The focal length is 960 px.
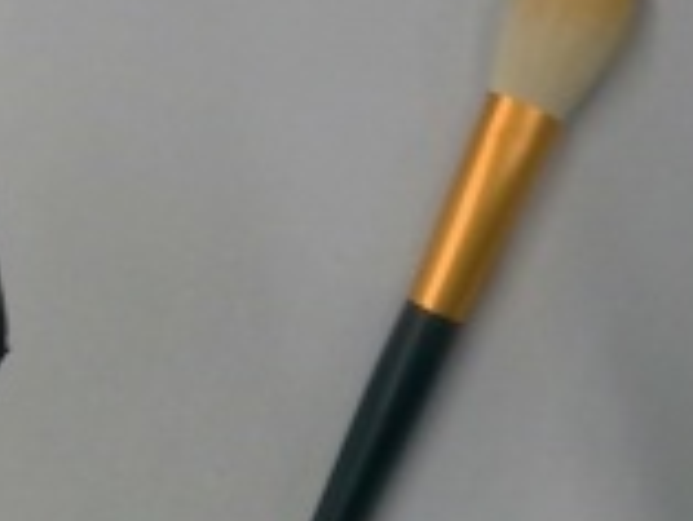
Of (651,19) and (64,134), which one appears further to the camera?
(64,134)

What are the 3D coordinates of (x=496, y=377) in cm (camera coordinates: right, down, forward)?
(3.2, 2.5, 20.2)

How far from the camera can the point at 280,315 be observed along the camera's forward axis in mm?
221

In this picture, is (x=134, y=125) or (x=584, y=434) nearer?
(x=584, y=434)

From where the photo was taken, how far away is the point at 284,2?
22.7 cm

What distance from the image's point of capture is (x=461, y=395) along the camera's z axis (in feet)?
0.671

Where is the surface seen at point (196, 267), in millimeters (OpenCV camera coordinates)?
(-36, 2, 230)

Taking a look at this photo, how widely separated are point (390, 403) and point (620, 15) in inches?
3.59

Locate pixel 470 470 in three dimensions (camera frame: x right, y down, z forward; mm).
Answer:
(26, 44, 203)

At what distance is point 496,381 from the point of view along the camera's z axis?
0.663ft

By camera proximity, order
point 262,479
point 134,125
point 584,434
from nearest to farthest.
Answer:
point 584,434 → point 262,479 → point 134,125

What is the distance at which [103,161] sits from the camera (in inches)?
9.55

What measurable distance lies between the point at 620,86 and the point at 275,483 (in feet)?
0.378

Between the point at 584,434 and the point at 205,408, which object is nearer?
the point at 584,434

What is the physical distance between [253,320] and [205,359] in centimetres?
1.6

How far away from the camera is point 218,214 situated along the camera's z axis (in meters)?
0.230

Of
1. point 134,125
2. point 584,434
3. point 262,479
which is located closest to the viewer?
point 584,434

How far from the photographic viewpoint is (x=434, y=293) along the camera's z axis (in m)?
0.198

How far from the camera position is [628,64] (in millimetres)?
197

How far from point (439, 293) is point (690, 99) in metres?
0.064

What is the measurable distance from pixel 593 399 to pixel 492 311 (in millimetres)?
28

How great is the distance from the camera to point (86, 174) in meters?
0.244

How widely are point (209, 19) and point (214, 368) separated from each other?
85mm
